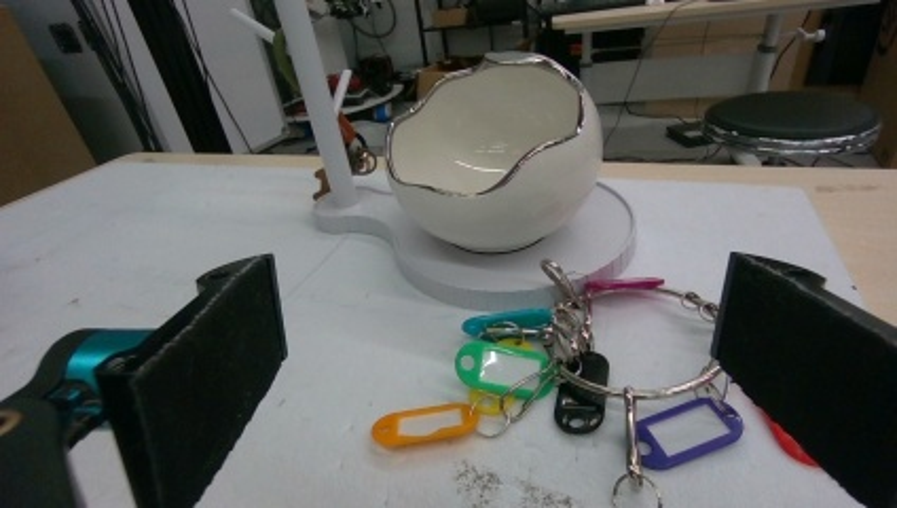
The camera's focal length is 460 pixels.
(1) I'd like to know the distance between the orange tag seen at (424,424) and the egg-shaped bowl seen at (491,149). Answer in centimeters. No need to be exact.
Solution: 20 centimetres
